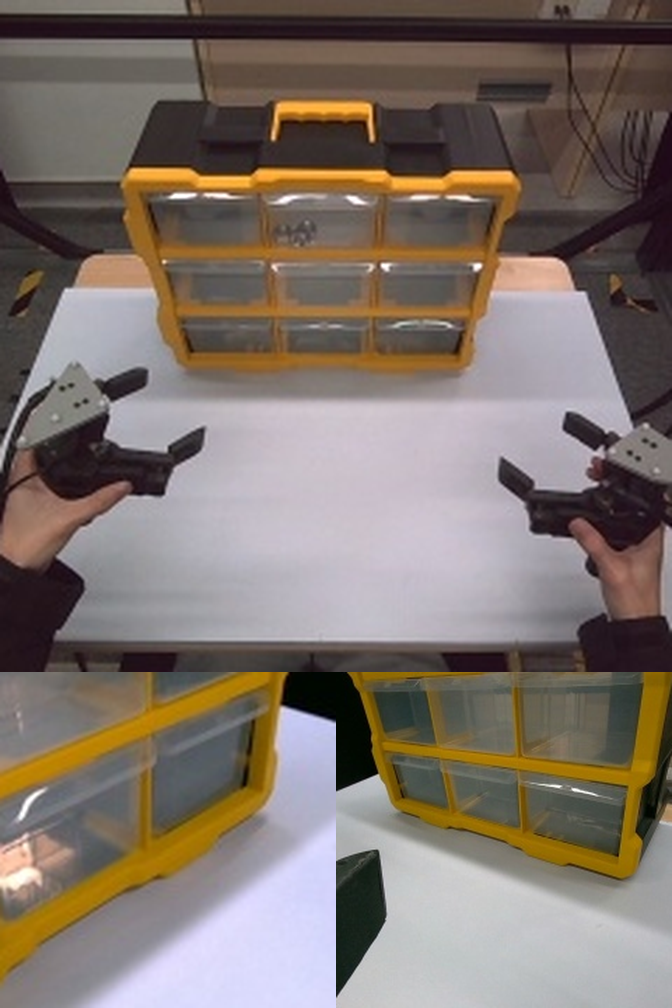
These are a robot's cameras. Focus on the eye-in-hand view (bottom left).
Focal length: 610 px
For this image, is the point at (306, 1003) less than 14 cm away from the camera? Answer yes or no.
Answer: no
How far do you reckon the point at (51, 777) is from the point at (85, 732)?
Answer: I'd say 3.2 cm.
Which is at less depth: the point at (287, 788) or the point at (85, 732)?
Answer: It looks like the point at (85, 732) is nearer.
Distance from the point at (306, 1003) to the point at (244, 793)?
Answer: It's about 19.0 cm.
Would the point at (51, 777) be more than 13 cm from the camera in this shot? Answer yes or no.
Answer: yes
